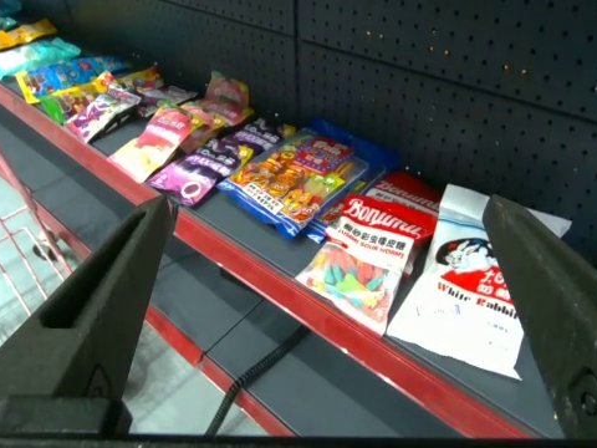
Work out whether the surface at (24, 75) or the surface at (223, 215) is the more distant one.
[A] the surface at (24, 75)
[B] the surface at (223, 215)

A

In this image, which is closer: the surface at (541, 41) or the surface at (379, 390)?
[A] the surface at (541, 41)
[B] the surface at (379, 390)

A

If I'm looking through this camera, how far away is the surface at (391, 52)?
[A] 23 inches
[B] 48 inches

A

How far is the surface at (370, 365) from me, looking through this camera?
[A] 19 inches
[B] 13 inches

A

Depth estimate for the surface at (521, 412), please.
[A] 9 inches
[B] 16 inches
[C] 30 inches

B

